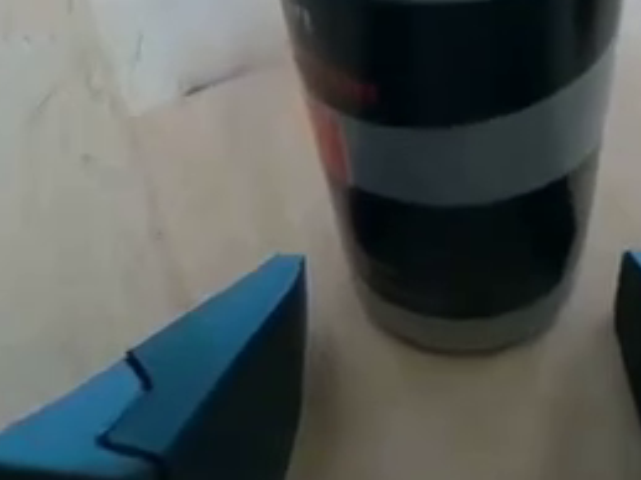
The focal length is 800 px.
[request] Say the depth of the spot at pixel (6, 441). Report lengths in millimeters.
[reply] 65 mm
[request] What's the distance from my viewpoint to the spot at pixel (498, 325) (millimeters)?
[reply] 102 mm
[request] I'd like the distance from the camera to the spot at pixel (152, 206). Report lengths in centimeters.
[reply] 13.3 cm
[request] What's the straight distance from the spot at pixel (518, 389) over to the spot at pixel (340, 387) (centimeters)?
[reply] 2.3 cm
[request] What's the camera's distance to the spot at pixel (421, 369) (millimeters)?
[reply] 109 mm
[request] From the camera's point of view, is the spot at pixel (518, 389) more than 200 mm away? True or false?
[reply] False
